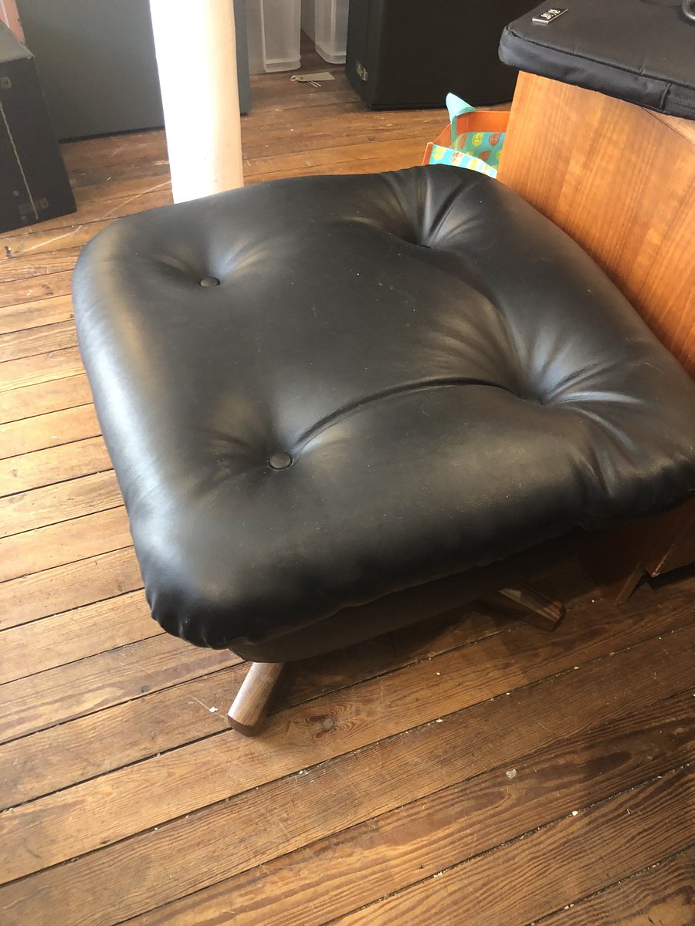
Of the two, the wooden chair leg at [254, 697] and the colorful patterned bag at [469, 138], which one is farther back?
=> The colorful patterned bag is further.
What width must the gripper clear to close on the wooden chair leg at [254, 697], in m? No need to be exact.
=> 0.04 meters, roughly.
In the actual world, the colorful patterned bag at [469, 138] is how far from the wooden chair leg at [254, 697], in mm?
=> approx 1039 millimeters
